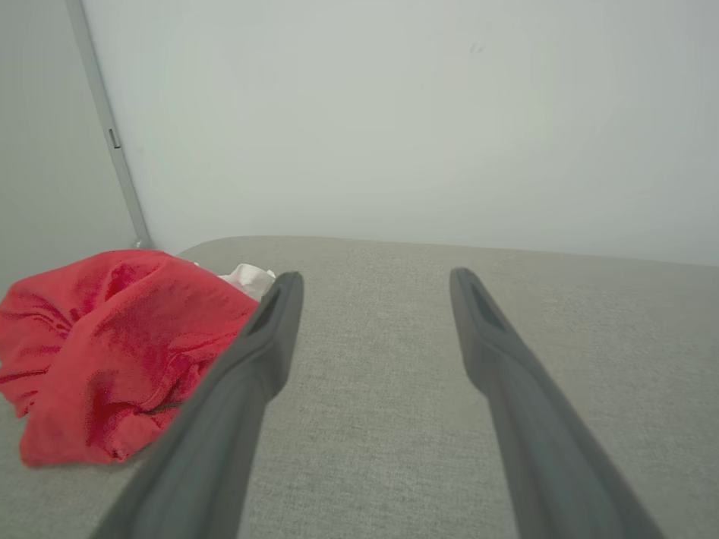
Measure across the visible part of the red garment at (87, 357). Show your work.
True size ~ 14.7 cm
Edges: (19, 447), (167, 254)
Apparent size = sqrt((167 - 19)**2 + (447 - 254)**2) = 243 px
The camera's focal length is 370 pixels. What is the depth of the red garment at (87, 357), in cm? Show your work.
Distance = focal length * true size / apparent size = 370 * 14.7 / 243 = 22.4 cm
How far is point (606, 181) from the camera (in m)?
0.626
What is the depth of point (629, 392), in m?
0.270
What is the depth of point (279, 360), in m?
0.082
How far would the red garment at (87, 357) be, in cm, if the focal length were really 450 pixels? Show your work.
Distance = focal length * true size / apparent size = 450 * 14.7 / 243 = 27.2 cm
